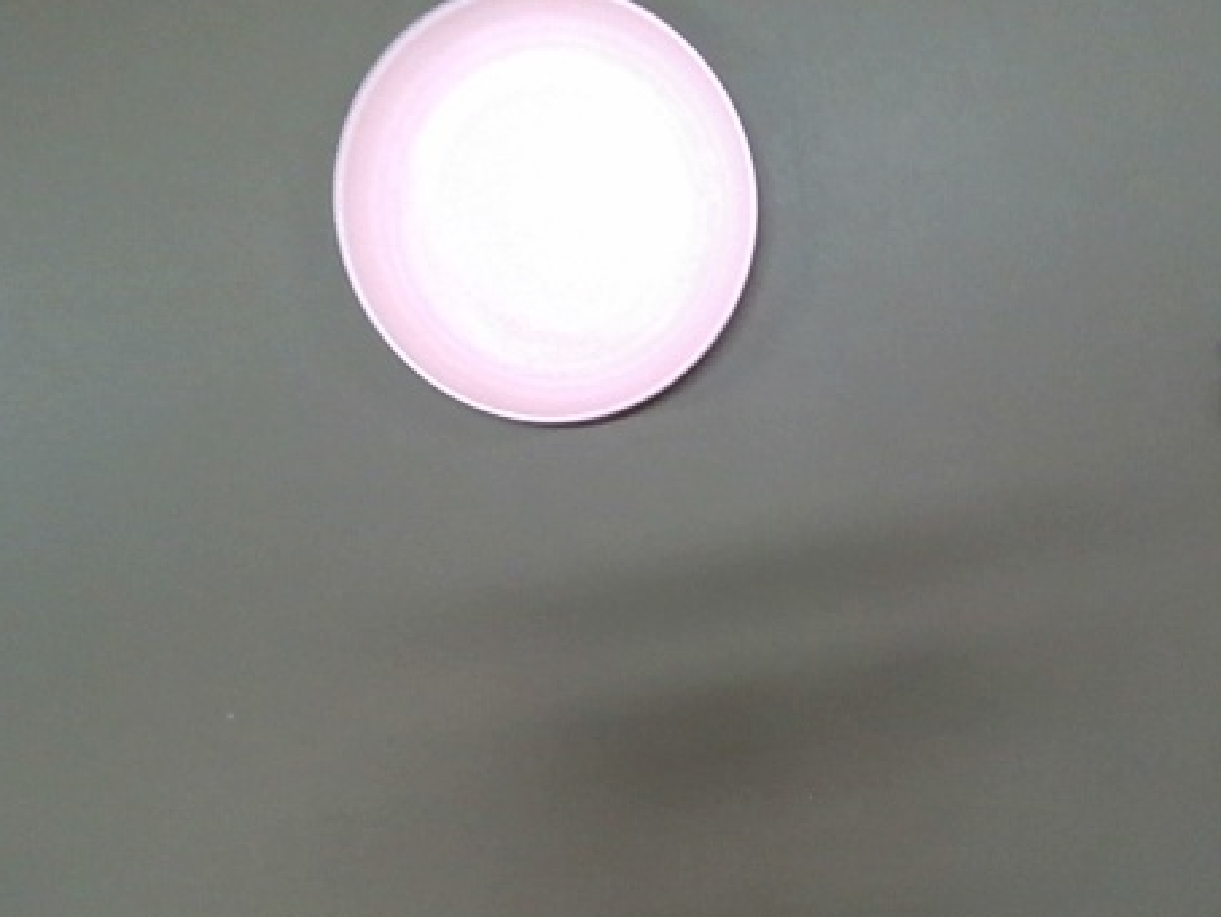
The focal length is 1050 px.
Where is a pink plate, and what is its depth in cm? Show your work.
Position in the image: (544, 197)
Edges: (334, 203), (757, 203)
Size in the image = 757 - 334 = 423 px
Actual size: about 19.7 cm
Depth = focal length * actual size / size in the image = 1050 * 19.7 / 423 = 48.9 cm
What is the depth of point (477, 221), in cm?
49.9
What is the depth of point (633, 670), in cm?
55.1
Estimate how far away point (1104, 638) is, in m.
0.541
